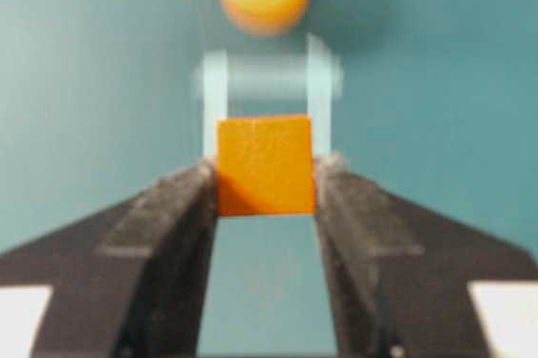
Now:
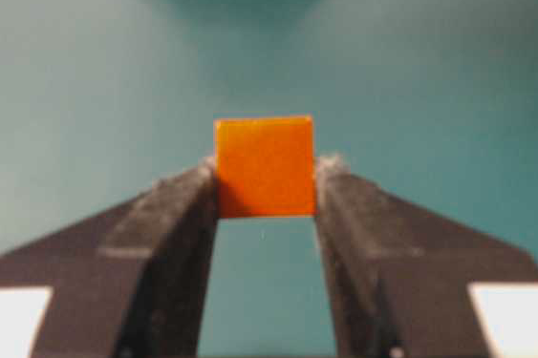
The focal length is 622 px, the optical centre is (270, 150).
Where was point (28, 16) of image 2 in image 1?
out of view
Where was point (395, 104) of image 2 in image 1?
out of view
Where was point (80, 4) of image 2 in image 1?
out of view
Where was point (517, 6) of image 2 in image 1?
out of view
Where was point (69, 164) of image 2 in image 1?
out of view
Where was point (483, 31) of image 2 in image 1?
out of view
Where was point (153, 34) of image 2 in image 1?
out of view
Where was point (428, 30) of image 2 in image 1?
out of view
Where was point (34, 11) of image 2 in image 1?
out of view
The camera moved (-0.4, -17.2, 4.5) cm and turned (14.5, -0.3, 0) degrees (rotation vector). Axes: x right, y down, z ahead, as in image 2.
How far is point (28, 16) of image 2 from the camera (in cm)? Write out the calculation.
Same point in image 1: out of view, so can't triangulate
Depth ~ 38.0 cm
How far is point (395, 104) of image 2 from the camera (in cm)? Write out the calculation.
Same point in image 1: out of view, so can't triangulate
Depth ~ 36.2 cm
